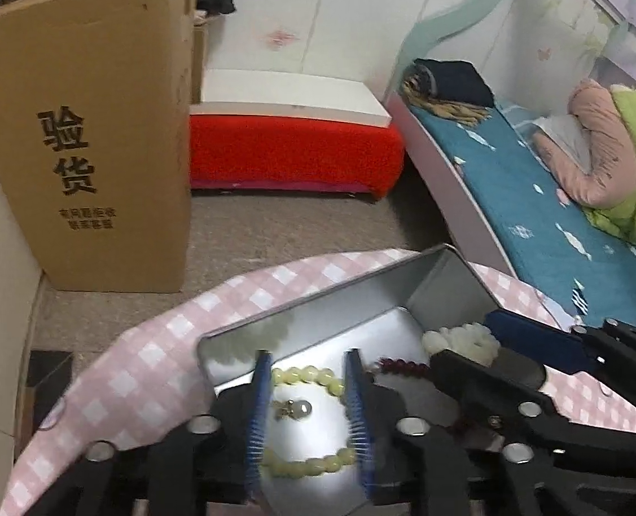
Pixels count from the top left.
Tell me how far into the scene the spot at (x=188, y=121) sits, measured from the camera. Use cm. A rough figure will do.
88
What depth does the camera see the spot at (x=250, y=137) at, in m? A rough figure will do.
1.05
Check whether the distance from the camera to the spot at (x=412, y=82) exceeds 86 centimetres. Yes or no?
yes
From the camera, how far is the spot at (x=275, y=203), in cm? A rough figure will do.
130
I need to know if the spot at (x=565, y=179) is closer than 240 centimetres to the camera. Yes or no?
yes
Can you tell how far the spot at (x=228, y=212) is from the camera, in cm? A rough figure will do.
122
